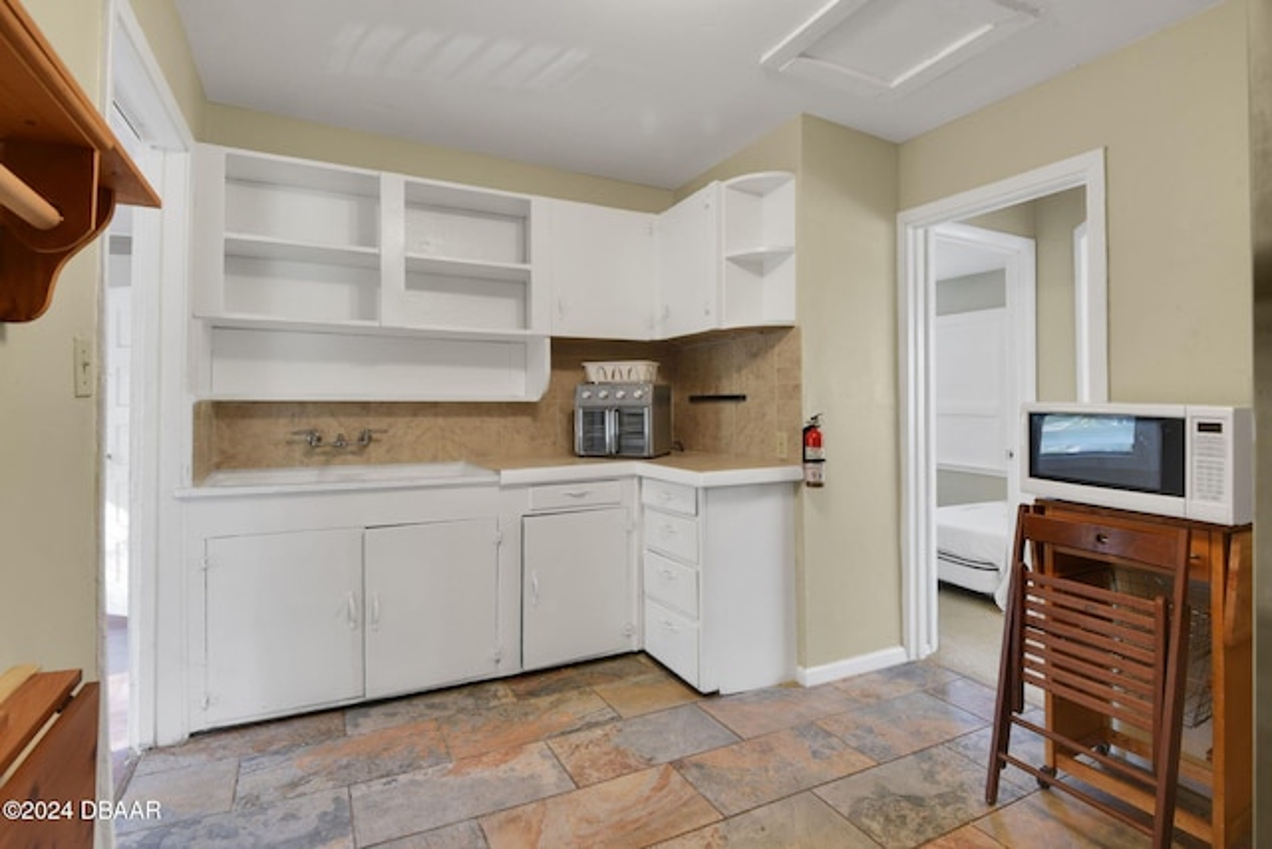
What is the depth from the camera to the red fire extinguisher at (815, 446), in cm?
272.9
